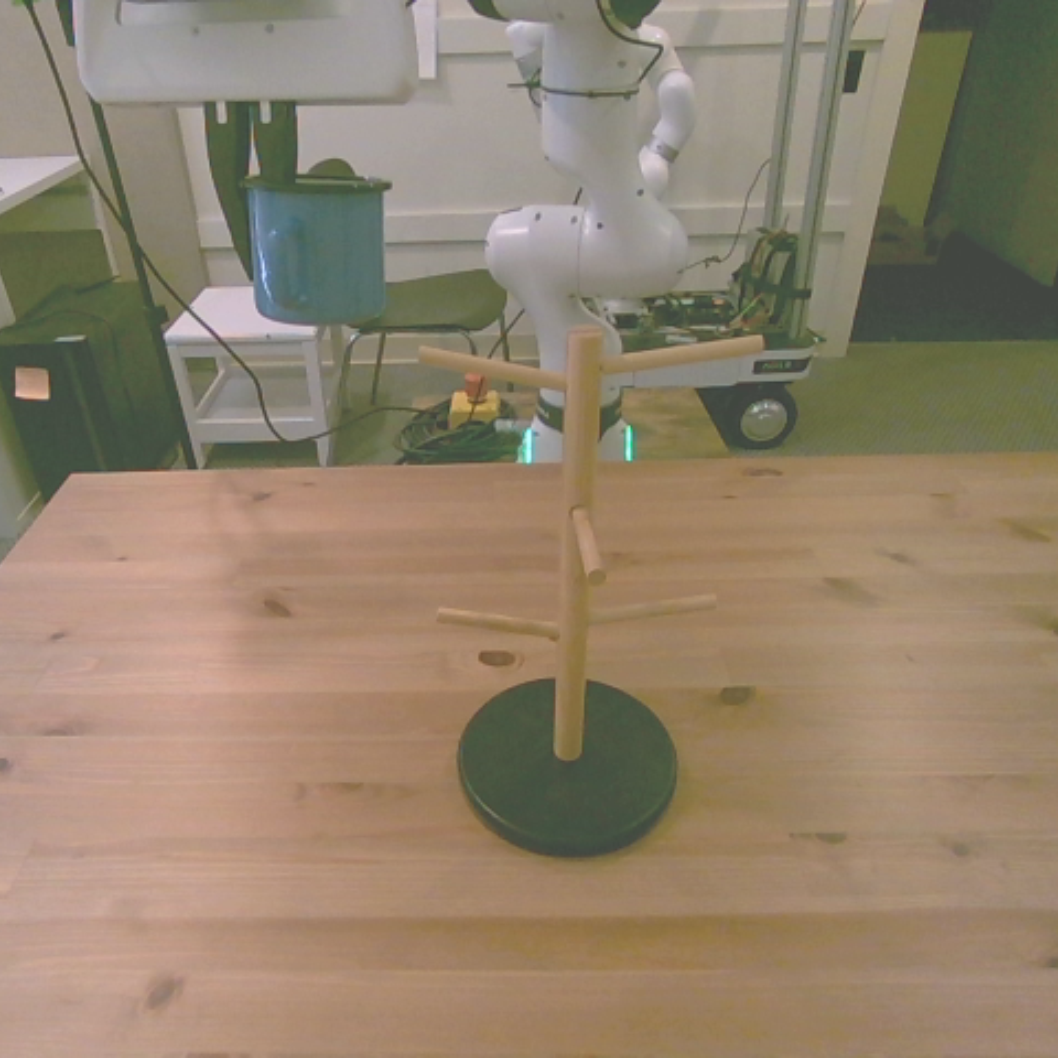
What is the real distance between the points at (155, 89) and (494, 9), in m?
0.513
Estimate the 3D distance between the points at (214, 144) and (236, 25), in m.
0.064
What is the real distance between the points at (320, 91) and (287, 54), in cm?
2.6
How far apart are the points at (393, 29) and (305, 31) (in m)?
0.050
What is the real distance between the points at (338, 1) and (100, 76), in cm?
15.0
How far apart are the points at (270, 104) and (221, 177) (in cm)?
5.1
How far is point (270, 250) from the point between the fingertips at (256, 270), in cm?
1.6
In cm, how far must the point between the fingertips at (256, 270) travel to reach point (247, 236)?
2.1
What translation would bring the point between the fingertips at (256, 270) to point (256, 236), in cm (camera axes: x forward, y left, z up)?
-1.8, -0.4, 1.5
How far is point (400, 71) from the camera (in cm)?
46.3
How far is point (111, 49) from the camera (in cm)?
49.2
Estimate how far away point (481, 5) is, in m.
0.871
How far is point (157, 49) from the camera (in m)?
0.486
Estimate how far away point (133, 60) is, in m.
0.491
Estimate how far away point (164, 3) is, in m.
0.479
